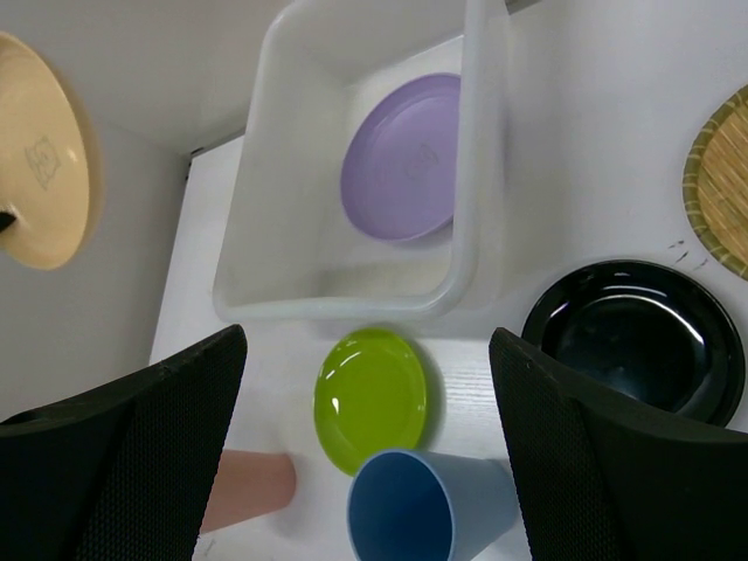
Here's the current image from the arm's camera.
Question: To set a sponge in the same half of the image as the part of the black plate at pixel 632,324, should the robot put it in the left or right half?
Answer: right

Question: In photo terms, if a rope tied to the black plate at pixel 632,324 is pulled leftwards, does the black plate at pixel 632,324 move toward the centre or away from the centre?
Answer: toward the centre

